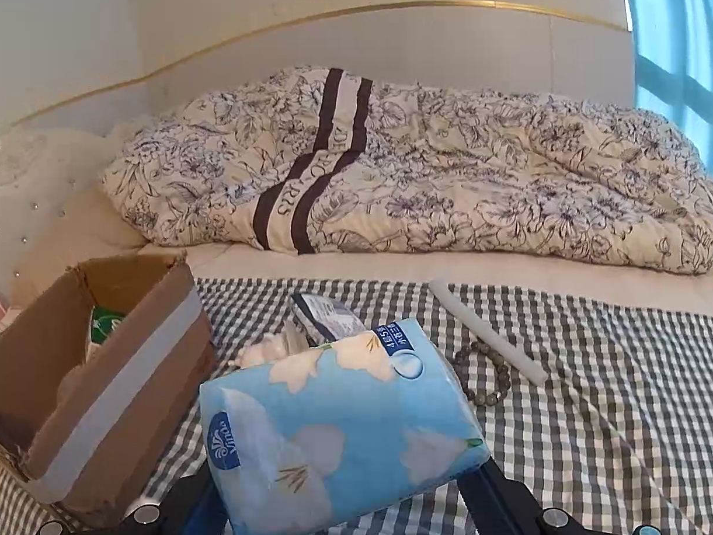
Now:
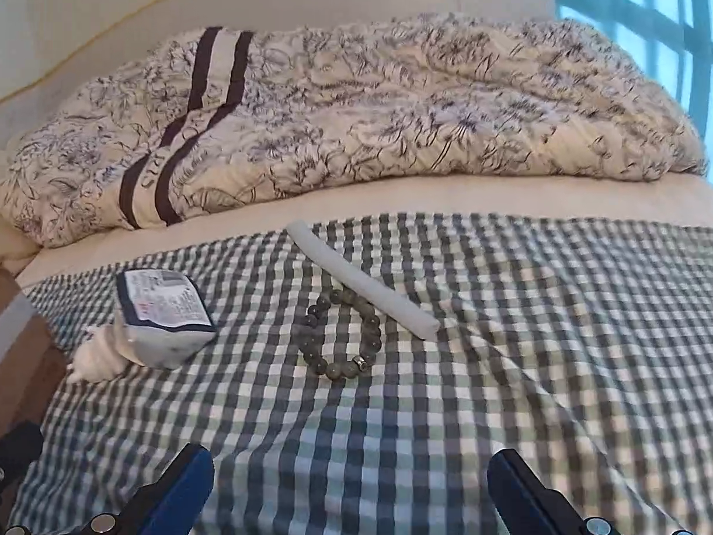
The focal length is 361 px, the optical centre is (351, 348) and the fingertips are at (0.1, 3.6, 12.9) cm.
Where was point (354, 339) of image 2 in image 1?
[490, 379]
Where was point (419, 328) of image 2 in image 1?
[534, 377]
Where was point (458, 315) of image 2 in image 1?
[559, 372]
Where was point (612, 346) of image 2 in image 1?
[655, 404]
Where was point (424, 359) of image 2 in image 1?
[537, 399]
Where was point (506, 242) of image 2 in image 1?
[591, 322]
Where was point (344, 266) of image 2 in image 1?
[479, 324]
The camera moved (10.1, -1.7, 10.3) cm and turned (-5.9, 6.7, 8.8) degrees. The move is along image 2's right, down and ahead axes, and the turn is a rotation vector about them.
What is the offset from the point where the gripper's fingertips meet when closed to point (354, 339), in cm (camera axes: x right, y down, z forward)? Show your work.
In image 1: (490, 379)
Lens distortion: too large to triangulate
Depth ≈ 26.5 cm
Right of the camera = (x - centre x) · depth / focal length = (354 - 351) · 26.5 / 361 = 0.2 cm
Down from the camera = (y - centre y) · depth / focal length = (339 - 348) · 26.5 / 361 = -0.7 cm
From the fingertips = (right, down, depth) - fingertips = (0.2, -0.7, 26.5) - (0.1, 3.6, 12.9) = (0.1, -4.3, 13.6) cm
Between the fingers? no
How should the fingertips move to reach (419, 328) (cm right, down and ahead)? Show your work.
In image 1: (534, 377)
Lens distortion: too large to triangulate
Depth ≈ 25.7 cm
Right of the camera = (x - centre x) · depth / focal length = (419 - 351) · 25.7 / 361 = 4.8 cm
Down from the camera = (y - centre y) · depth / focal length = (328 - 348) · 25.7 / 361 = -1.4 cm
From the fingertips = (right, down, depth) - fingertips = (4.8, -1.4, 25.7) - (0.1, 3.6, 12.9) = (4.7, -5.0, 12.8) cm
Between the fingers? no
